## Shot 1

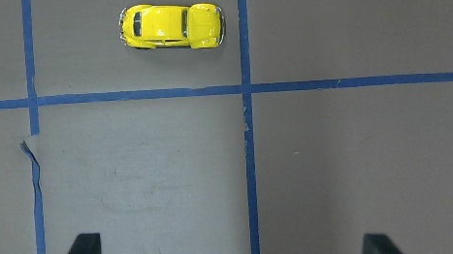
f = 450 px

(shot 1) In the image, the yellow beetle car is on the left.
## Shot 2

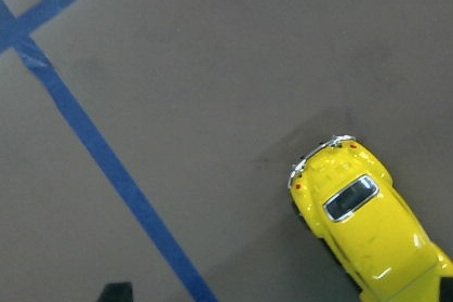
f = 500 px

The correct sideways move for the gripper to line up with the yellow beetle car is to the right.
